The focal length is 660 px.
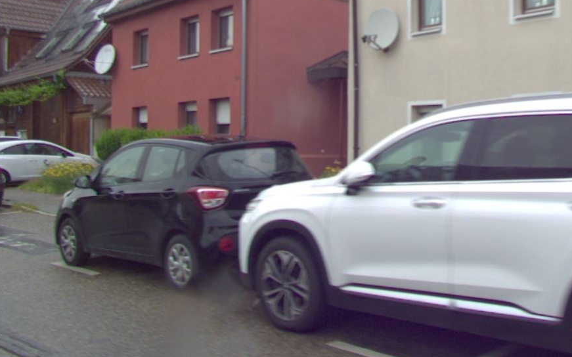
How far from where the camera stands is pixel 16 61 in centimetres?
3283

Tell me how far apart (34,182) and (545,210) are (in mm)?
20599

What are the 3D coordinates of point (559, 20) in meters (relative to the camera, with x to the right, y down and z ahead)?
(4.31, -2.44, 9.71)

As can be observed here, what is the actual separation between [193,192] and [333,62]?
12.3m

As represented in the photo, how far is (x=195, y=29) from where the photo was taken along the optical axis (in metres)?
19.7

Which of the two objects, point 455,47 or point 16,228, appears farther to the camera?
point 16,228

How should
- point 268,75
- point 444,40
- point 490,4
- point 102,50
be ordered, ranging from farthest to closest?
point 102,50 → point 268,75 → point 444,40 → point 490,4

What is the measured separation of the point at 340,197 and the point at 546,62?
6.75m

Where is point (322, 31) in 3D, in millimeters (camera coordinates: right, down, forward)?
(1013, -3950, 17944)

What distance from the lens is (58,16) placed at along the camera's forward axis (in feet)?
113

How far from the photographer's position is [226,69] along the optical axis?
57.4 ft

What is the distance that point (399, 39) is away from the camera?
1246cm

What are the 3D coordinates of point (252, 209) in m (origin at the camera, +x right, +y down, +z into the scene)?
(-0.25, 0.24, 5.53)

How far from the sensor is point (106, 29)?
27.0 m

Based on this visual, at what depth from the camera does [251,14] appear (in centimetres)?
1657

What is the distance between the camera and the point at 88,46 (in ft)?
88.7

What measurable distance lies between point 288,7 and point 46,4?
21397 millimetres

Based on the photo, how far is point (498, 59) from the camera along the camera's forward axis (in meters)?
10.7

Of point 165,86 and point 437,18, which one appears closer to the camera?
point 437,18

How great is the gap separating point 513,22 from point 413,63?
7.54 feet

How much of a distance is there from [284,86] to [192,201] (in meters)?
11.2

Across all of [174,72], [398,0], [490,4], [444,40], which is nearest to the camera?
[490,4]

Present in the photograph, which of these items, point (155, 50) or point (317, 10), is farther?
point (155, 50)
